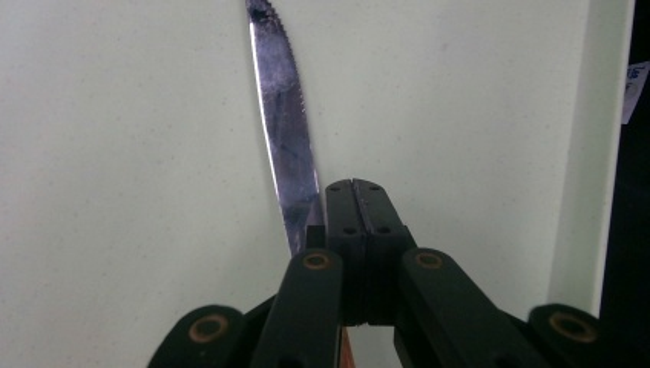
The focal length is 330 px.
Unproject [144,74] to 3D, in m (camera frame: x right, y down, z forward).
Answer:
(-0.069, -0.042, 0.127)

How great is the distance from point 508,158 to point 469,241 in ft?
0.125

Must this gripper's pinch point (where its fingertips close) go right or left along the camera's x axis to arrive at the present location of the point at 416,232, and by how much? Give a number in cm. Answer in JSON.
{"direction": "right", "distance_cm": 2.5}

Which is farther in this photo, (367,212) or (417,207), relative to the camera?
(417,207)

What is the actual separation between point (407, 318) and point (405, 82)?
0.098 m

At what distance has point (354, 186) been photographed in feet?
0.322

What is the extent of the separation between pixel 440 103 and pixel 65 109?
0.471ft

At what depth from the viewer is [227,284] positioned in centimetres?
11.8

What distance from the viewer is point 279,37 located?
0.130 meters

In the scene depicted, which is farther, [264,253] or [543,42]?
[543,42]

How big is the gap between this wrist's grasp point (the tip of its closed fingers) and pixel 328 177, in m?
0.019

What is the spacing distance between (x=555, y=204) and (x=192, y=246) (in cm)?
14.1

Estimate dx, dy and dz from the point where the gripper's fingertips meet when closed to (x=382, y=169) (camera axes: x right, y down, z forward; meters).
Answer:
(0.013, -0.013, 0.016)

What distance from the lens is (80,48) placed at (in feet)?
0.413

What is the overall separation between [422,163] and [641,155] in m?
0.114

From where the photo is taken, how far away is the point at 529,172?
0.440 ft

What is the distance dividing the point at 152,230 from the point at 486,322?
0.109 m

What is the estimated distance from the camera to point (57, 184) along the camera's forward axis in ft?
0.382

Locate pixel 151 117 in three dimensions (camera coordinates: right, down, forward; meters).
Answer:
(-0.066, -0.025, 0.125)

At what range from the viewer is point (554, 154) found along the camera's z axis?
0.136 meters

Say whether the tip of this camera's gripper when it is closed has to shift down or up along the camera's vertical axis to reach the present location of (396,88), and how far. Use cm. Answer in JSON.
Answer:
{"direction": "up", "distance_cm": 4.7}

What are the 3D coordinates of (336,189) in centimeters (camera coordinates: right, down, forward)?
(0.3, 0.1, 9.7)

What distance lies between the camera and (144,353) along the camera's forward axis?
11.1 centimetres

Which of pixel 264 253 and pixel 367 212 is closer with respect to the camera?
pixel 367 212

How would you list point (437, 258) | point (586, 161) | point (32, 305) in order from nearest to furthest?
point (437, 258)
point (32, 305)
point (586, 161)

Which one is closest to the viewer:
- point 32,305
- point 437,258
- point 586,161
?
point 437,258

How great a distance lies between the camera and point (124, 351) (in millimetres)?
110
